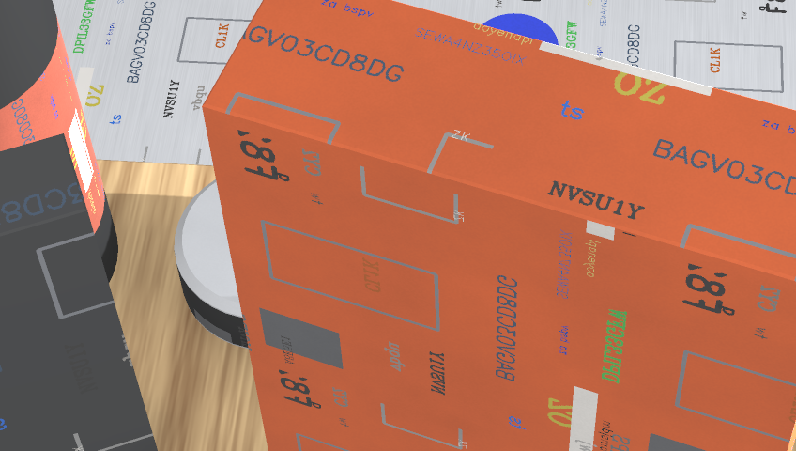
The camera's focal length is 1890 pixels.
Input: what is distance of the surface at (337,214) to the camera
Output: 592 millimetres
Input: Which of these two is further from the camera: the surface at (600,53), the surface at (428,409)?
Output: the surface at (600,53)
Input: How far from the camera would you say the surface at (453,119) is?
Output: 565 millimetres
Input: More than 300 millimetres between the camera and the surface at (371,53)?
Output: yep
